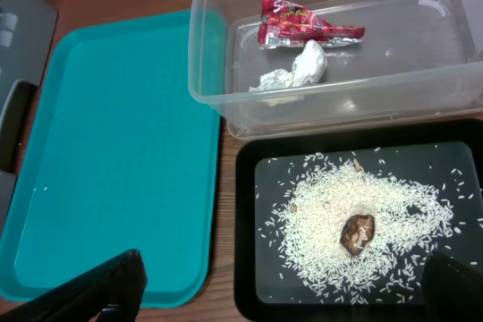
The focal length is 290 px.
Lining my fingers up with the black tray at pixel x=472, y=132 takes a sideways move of 7.8 inches to the right.
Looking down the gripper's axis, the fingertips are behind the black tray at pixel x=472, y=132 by 8.5 inches.
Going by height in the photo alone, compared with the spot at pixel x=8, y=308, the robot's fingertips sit higher.
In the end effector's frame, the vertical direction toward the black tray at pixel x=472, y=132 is down.
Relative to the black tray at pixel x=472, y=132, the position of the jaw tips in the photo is lower.
